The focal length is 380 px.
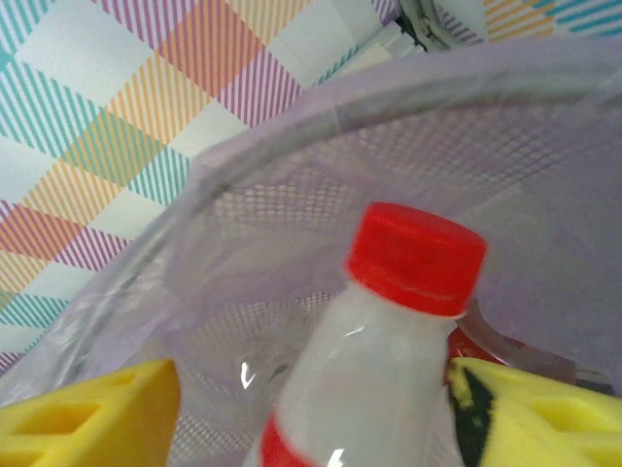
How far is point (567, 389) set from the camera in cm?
7.2

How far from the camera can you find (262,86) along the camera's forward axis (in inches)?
18.91

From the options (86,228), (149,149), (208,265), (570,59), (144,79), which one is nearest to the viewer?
(570,59)

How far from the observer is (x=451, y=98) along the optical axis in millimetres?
83

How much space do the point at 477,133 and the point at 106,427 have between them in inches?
3.64

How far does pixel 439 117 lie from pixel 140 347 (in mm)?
117

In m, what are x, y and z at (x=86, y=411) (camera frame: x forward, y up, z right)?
(0.070, -0.033, -0.041)

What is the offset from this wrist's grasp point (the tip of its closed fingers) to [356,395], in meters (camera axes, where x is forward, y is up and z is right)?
(-0.004, -0.002, 0.010)

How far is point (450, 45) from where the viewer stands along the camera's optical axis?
46.0 centimetres

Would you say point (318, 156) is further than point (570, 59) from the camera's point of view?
Yes

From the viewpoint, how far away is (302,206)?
11.9 centimetres

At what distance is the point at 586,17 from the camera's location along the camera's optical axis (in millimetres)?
253

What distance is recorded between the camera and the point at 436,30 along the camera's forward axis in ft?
1.56

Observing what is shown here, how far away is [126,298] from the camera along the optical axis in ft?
0.42

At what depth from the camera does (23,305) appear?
610mm

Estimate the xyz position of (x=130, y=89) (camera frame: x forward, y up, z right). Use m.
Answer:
(0.417, 0.159, -0.193)

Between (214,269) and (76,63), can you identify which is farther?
(76,63)

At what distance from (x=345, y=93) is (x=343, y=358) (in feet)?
0.21

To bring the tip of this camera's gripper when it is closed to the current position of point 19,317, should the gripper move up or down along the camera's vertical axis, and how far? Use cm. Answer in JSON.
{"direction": "down", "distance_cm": 10.3}

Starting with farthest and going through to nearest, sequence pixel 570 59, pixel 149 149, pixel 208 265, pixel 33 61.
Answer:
pixel 149 149 > pixel 33 61 > pixel 208 265 > pixel 570 59

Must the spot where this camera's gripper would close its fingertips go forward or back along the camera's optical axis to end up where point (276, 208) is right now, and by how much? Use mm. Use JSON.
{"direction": "forward", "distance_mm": 26}

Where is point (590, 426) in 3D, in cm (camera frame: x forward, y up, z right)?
(6.7, -3.4, 5.0)

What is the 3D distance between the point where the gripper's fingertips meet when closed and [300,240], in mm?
50

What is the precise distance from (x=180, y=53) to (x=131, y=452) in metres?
0.42

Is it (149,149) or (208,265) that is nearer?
(208,265)

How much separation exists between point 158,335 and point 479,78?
120mm
